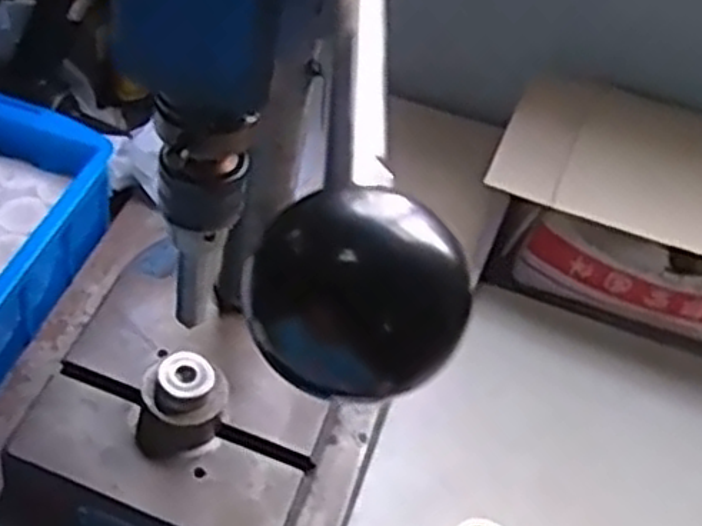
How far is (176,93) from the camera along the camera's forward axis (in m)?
0.359

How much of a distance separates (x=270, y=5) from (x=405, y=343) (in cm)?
19.5

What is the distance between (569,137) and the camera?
0.781 meters

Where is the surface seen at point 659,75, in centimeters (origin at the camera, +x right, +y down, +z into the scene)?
(24.9, -15.7, 83.9)

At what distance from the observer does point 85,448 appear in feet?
1.746

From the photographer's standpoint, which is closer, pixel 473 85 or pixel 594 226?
pixel 594 226

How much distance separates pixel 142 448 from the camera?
54.5 cm

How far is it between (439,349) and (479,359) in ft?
1.934

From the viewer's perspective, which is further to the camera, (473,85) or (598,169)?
(473,85)

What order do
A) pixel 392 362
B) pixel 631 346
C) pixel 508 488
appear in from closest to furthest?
pixel 392 362 → pixel 508 488 → pixel 631 346

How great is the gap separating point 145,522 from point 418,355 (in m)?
0.405

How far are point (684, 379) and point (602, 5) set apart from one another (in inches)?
12.15

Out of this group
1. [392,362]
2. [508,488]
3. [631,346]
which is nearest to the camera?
[392,362]

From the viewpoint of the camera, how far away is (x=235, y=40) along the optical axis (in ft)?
1.082

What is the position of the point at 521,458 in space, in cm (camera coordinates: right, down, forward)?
(11.8, 14.3, 71.0)

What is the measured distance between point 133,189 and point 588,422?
0.409 meters

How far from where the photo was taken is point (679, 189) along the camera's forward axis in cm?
75.5

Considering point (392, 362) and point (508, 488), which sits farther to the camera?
point (508, 488)

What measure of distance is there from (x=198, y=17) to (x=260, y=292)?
0.670ft

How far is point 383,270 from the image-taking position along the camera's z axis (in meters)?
0.151

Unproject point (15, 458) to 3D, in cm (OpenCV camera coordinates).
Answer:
(-20.1, 11.7, 51.8)

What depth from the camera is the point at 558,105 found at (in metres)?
0.816

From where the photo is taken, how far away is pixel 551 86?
0.830 m
